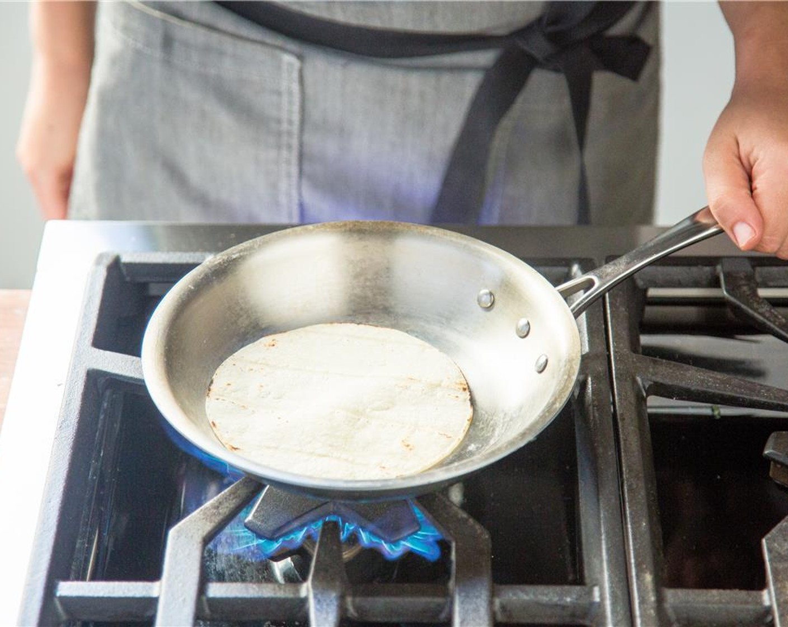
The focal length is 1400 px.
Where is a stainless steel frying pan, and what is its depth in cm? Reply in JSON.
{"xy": [394, 295], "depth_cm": 86.9}
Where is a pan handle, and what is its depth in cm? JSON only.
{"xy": [638, 258], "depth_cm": 81.9}
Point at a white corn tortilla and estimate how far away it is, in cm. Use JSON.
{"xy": [340, 401], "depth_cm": 80.9}
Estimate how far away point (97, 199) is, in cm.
113.3
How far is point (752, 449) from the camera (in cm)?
82.8
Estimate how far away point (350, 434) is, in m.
0.788
